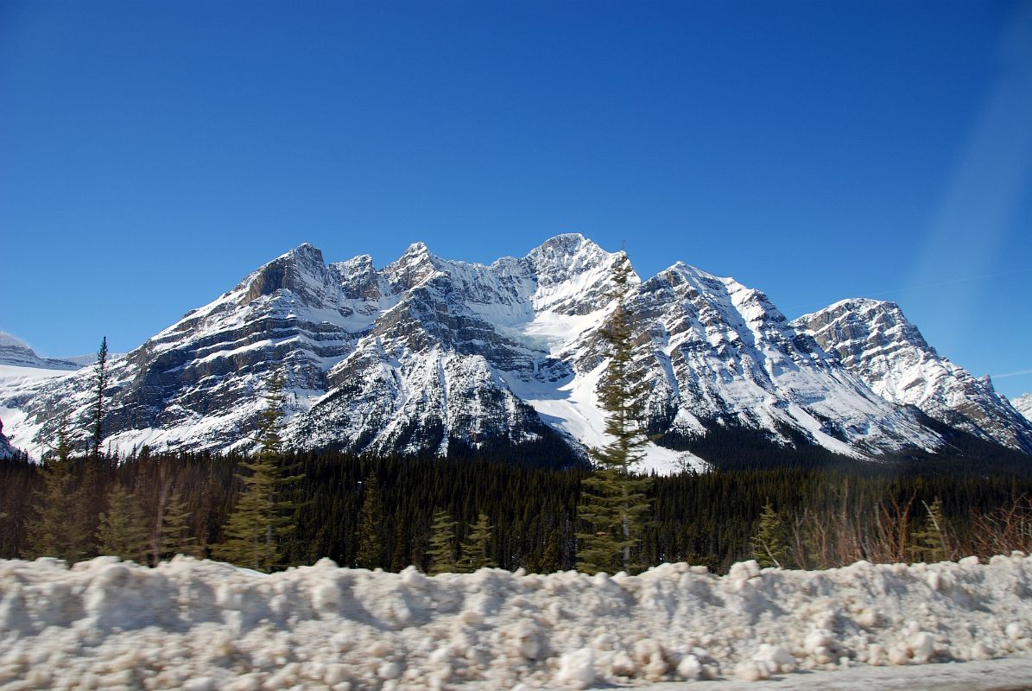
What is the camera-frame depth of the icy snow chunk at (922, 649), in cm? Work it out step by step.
Edges: (922, 631), (922, 662)
True span across the view ~ 22.4 cm
Span in pixels = 662 - 631 = 31 px
Focal length ~ 610 px
Distance from the camera = focal length * true span / span in pixels = 610 * 22.4 / 31 = 440.8 cm
